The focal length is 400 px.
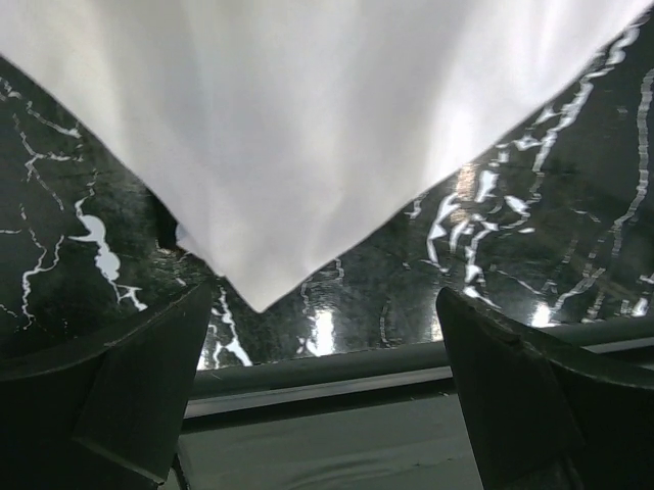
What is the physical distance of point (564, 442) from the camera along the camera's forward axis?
7.2cm

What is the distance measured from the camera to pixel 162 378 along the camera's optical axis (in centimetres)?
10.9

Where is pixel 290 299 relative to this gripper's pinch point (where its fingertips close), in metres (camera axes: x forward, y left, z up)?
(0.030, 0.015, -0.004)

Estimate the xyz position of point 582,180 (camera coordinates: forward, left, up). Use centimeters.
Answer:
(17.7, -11.4, 3.1)

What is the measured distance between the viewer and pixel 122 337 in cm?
9.3

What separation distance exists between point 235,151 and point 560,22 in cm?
12.5

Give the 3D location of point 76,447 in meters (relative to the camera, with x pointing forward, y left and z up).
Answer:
(0.072, 0.046, -0.036)

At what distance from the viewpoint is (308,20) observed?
126mm

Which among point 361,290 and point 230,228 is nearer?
point 230,228

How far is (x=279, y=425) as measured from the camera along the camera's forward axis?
0.717 ft

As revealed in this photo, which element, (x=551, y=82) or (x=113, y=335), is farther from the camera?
(x=551, y=82)

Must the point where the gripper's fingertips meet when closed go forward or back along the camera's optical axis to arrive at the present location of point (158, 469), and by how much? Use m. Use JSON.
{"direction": "back", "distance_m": 0.042}

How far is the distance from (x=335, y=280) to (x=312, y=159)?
0.057 m

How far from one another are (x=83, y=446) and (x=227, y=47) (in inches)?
4.50

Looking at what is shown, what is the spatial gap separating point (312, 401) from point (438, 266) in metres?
0.102

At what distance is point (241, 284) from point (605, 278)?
190 mm

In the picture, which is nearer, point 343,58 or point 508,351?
point 508,351

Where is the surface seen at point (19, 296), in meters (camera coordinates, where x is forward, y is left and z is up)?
(0.154, 0.121, -0.019)

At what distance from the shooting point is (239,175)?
14.7cm

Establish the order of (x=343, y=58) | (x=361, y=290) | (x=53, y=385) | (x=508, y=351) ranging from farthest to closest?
(x=361, y=290)
(x=343, y=58)
(x=508, y=351)
(x=53, y=385)

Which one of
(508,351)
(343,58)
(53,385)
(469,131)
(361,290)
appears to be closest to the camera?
(53,385)

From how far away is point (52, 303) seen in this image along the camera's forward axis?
15.8 centimetres

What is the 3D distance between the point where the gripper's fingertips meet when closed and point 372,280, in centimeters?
4.0

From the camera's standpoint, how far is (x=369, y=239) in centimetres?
17.1

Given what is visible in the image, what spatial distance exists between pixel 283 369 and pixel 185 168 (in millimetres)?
112

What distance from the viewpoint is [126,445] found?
89mm

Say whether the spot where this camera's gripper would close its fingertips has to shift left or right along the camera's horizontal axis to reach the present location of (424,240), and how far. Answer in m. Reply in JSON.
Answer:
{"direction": "right", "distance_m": 0.044}
